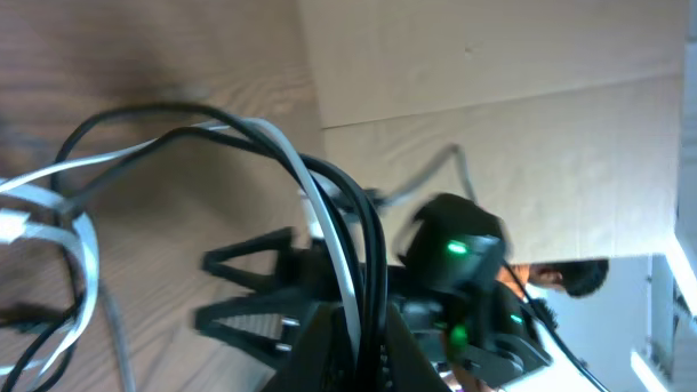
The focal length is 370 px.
Compute the norm of the vector from the spot at column 502, row 288 to the spot at column 249, row 49. In cm, please. Tell me briefly.
Answer: Somewhere around 50.9cm.
The spot at column 249, row 49 closer than 38cm to the lens? Reply YES or NO.
Answer: NO.
From where the camera stands, is the spot at column 118, row 350 or the spot at column 541, row 130 closer? Answer in a sentence.
Answer: It's the spot at column 118, row 350.
Range to the spot at column 502, row 288 (cm)? Tell me briefly.
Answer: 33.4cm.
what is distance of the spot at column 78, row 170 to the camera
In cm, please. Tell me briefly.
Answer: About 29.3cm.
